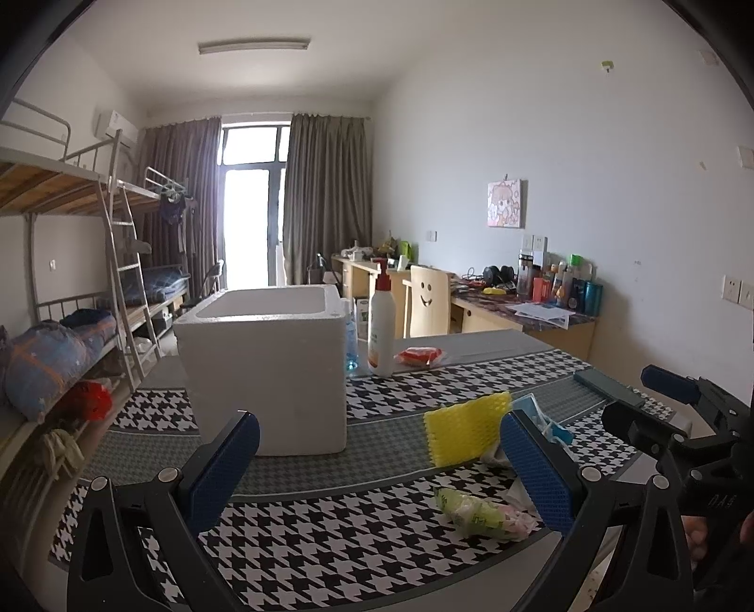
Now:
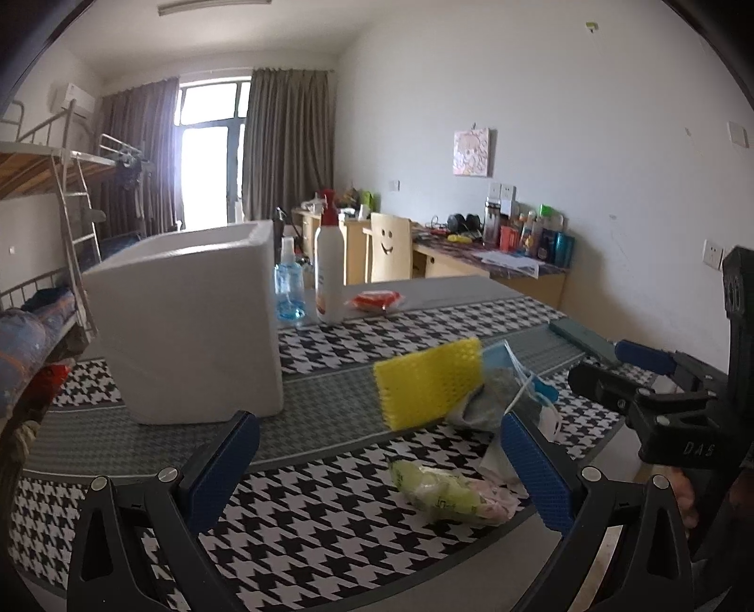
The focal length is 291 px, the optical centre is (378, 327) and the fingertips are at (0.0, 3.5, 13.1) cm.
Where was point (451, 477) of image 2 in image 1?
[484, 501]
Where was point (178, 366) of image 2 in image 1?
[259, 408]
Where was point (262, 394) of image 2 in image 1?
[331, 435]
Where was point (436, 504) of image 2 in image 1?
[471, 520]
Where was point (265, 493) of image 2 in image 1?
[332, 513]
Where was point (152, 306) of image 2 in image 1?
[239, 358]
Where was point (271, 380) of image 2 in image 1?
[339, 424]
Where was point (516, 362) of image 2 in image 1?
[539, 412]
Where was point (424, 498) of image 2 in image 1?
[463, 514]
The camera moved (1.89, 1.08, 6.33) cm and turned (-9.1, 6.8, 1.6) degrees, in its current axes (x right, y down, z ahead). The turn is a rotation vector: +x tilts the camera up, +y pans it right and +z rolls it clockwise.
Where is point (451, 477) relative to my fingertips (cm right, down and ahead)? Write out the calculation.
Match in image 1: (484, 501)
Lens distortion: too large to triangulate
Depth ~ 17.4 cm
Right of the camera ~ 5.0 cm
Down from the camera ~ 10.1 cm
Offset = (right, down, depth) - fingertips = (5.0, 10.1, 17.4) - (0.0, 3.5, 13.1) = (5.0, 6.6, 4.3) cm
Between the fingers? no
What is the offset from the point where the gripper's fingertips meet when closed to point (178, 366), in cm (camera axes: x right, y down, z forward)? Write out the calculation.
Match in image 1: (259, 408)
Lens distortion: too large to triangulate
Depth ~ 19.9 cm
Right of the camera ~ -16.7 cm
Down from the camera ~ 3.2 cm
Offset = (right, down, depth) - fingertips = (-16.7, 3.2, 19.9) - (0.0, 3.5, 13.1) = (-16.7, -0.3, 6.8) cm
Between the fingers? no
